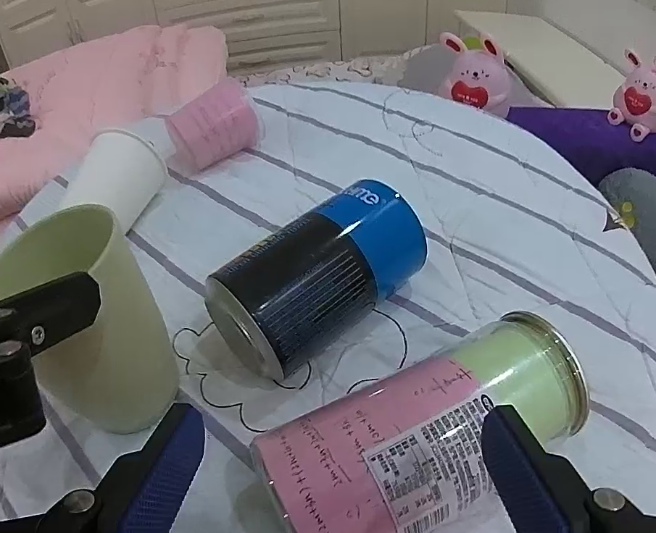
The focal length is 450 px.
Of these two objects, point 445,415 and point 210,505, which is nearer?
point 445,415

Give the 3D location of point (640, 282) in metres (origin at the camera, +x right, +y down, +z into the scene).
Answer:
(0.221, 0.008, 0.262)

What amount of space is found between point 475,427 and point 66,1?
215.8 centimetres

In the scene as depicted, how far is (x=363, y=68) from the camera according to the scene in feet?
4.78

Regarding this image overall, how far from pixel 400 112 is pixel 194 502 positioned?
0.37 metres

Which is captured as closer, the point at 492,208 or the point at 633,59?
the point at 492,208

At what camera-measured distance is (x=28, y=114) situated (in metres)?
0.91

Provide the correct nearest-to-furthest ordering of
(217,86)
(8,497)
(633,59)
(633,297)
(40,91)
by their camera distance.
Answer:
(8,497) < (633,297) < (217,86) < (633,59) < (40,91)

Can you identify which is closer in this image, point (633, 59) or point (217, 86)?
point (217, 86)

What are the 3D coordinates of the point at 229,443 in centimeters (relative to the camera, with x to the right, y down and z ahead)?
(-5.0, 8.8, 20.9)

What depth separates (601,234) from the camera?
0.29 meters

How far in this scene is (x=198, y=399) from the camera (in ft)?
0.74

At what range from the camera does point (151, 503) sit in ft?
0.26

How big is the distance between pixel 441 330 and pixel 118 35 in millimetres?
1507

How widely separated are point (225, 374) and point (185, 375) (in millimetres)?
24

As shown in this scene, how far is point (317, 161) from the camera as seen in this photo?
1.200 feet

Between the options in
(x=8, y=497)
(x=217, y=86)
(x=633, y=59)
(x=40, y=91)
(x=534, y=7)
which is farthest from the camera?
(x=534, y=7)

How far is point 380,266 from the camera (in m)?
0.23

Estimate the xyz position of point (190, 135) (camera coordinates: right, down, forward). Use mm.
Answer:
(-110, -106, 337)

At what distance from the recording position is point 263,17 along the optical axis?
67.28 inches

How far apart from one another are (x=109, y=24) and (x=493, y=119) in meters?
1.87

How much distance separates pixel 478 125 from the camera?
39.4 cm

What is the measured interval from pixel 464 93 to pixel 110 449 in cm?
63.0
